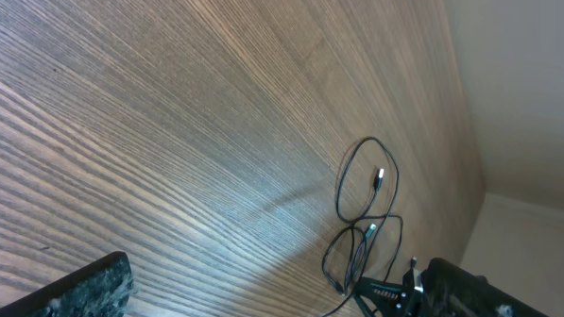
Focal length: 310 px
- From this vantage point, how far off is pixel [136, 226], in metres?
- It's 0.237 metres away.
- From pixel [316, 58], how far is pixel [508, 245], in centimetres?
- It comes to 95.9 centimetres.
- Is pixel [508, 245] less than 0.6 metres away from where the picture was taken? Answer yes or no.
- no
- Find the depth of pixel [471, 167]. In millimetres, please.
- Somewhere near 840 millimetres.
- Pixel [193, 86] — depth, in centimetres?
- The camera is 24.8 centimetres from pixel [193, 86].
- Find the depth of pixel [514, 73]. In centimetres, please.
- It's about 59.6 centimetres away.
